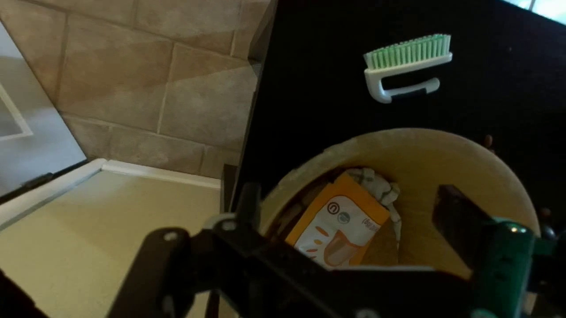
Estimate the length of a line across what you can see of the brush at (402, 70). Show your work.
Actual size ~ 10.6 cm
Opposite edges: (366, 80), (452, 58)
Apparent size = sqrt((452 - 366)**2 + (80 - 58)**2) = 89 px
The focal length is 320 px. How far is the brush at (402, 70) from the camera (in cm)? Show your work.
Depth = focal length * actual size / apparent size = 320 * 10.6 / 89 = 38.1 cm
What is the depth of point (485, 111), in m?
0.441
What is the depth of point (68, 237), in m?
0.570
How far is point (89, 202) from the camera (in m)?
0.743
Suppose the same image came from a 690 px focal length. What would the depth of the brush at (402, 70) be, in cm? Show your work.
Depth = focal length * actual size / apparent size = 690 * 10.6 / 89 = 82.2 cm
